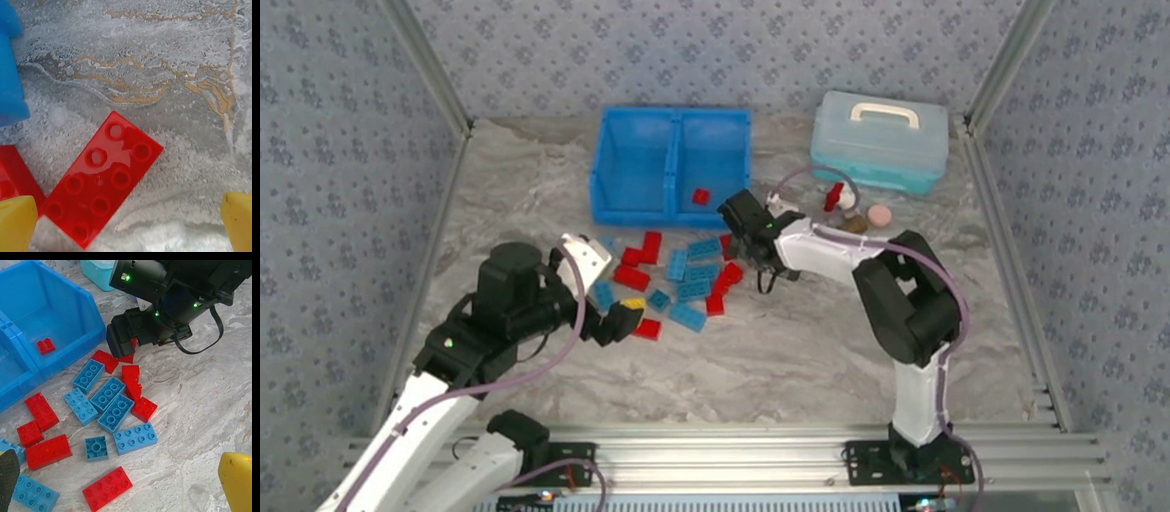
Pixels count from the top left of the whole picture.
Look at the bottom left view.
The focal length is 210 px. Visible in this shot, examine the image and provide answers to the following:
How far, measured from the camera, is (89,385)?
368 millimetres

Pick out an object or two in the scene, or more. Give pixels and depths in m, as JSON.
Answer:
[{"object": "legos", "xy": [108, 394], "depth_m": 0.367}]

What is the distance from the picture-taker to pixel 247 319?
50.8 centimetres

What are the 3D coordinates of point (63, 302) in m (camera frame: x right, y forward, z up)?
(-0.136, 0.441, 0.183)

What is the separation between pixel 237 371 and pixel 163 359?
0.15 meters

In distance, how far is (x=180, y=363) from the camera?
428mm

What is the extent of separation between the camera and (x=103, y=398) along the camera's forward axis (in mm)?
356

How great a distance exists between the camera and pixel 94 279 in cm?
56.5

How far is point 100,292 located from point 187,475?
19.29 inches

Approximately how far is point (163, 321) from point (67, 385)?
0.21 metres

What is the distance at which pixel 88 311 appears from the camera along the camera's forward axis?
1.287 ft

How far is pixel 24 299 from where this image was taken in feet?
1.53

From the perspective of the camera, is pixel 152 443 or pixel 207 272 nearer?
pixel 207 272

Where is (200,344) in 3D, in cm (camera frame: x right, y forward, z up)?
(16.2, 45.8, 9.0)

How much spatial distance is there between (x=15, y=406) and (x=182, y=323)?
31.3 cm

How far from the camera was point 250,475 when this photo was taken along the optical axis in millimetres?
74

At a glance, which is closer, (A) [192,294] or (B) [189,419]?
(A) [192,294]
